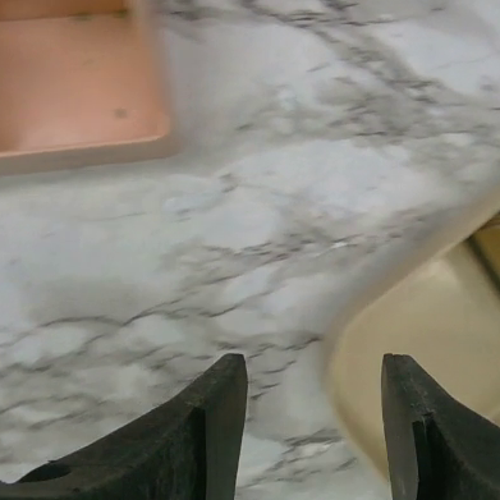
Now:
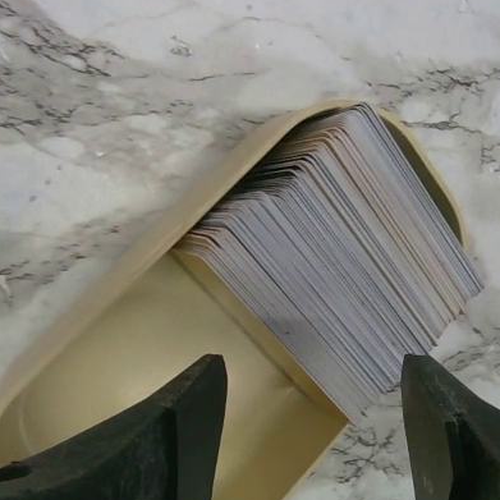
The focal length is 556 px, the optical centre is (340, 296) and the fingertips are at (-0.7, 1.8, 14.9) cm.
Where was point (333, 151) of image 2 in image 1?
out of view
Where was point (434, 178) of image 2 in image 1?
out of view
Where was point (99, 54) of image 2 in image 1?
[431, 87]
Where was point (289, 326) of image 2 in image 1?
out of view
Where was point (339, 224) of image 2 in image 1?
out of view
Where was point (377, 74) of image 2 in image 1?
out of view
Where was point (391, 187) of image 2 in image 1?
out of view
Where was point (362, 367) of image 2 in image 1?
out of view
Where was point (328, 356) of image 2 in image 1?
out of view
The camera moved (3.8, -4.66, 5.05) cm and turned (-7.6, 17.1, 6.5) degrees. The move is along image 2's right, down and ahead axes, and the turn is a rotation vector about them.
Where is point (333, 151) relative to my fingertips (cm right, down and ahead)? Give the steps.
Match in image 1: out of view, so can't triangulate
Estimated depth ~ 17.8 cm
Right of the camera = (x - centre x) * depth / focal length = (333 - 340) * 17.8 / 556 = -0.2 cm
Down from the camera = (y - centre y) * depth / focal length = (151 - 296) * 17.8 / 556 = -4.6 cm
Offset = (right, down, depth) - fingertips = (-0.2, -4.6, 17.8) - (-0.7, 1.8, 14.9) = (0.5, -6.4, 2.9) cm
Between the fingers? no
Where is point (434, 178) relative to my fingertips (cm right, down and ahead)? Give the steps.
Match in image 1: out of view, so can't triangulate
Estimated depth ~ 21.5 cm
Right of the camera = (x - centre x) * depth / focal length = (434 - 340) * 21.5 / 556 = 3.6 cm
Down from the camera = (y - centre y) * depth / focal length = (178 - 296) * 21.5 / 556 = -4.6 cm
Offset = (right, down, depth) - fingertips = (3.6, -4.6, 21.5) - (-0.7, 1.8, 14.9) = (4.3, -6.4, 6.6) cm
Between the fingers? no
